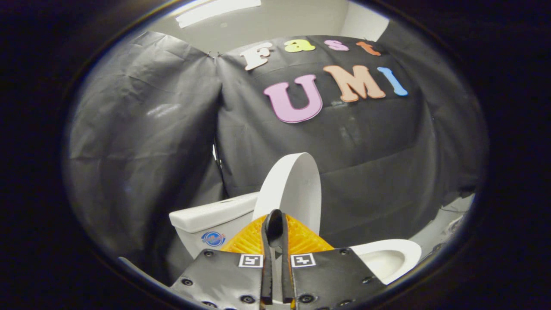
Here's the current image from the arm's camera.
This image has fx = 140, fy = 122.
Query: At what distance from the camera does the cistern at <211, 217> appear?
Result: About 21.8 cm
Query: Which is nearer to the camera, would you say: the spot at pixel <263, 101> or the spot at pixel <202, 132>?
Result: The spot at pixel <202, 132>
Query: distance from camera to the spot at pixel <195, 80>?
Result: About 64.6 cm
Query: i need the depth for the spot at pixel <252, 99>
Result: About 80.1 cm
